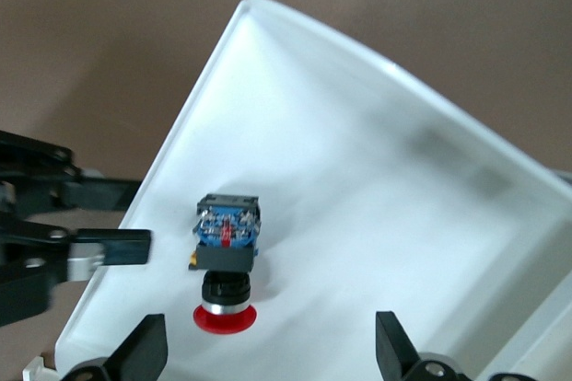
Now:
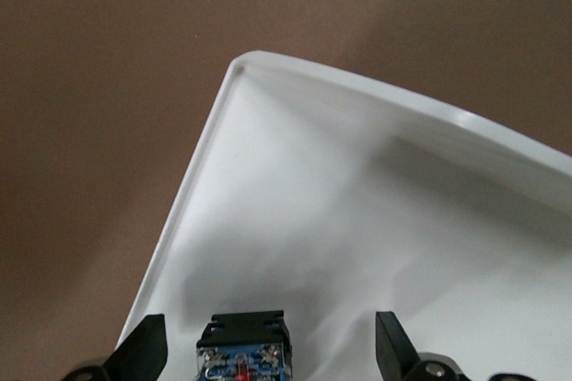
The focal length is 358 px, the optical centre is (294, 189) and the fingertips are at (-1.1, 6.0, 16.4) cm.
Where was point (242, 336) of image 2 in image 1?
[228, 203]
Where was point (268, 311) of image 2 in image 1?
[248, 196]
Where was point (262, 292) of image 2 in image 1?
[246, 185]
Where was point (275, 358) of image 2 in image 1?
[249, 220]
